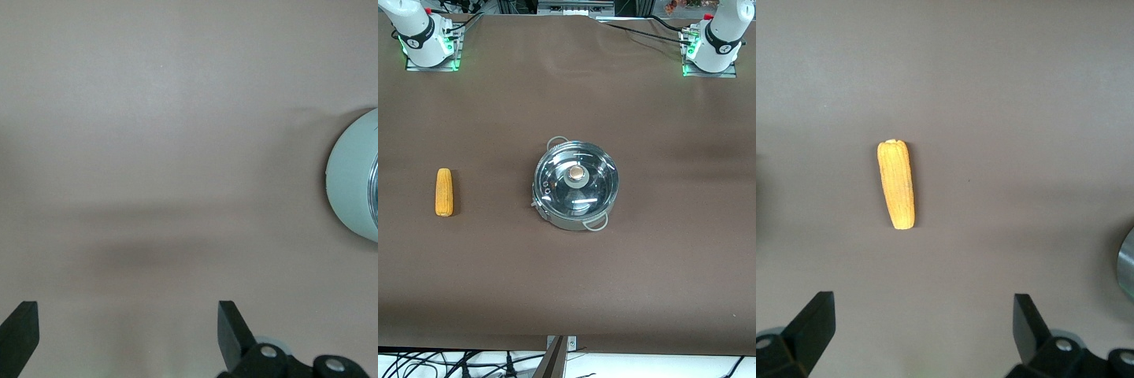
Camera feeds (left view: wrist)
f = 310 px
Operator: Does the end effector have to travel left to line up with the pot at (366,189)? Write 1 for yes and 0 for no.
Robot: 0
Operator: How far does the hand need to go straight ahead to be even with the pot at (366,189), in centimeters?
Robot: roughly 28.7 cm
